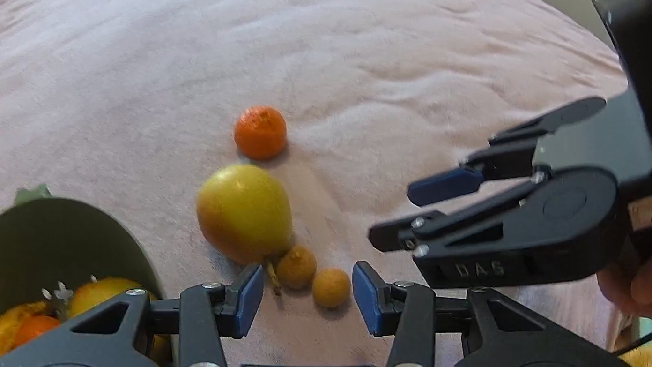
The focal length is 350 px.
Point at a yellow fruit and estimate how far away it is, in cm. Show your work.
Pixel: (330, 287)
Edges: (330, 268), (330, 308)
Size in pixels = 308 - 268 = 40 px
Real size: about 2.6 cm
Depth = focal length * real size / size in pixels = 350 * 2.6 / 40 = 22.8 cm
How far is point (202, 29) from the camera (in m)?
0.452
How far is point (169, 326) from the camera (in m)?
0.093
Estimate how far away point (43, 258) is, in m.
0.198
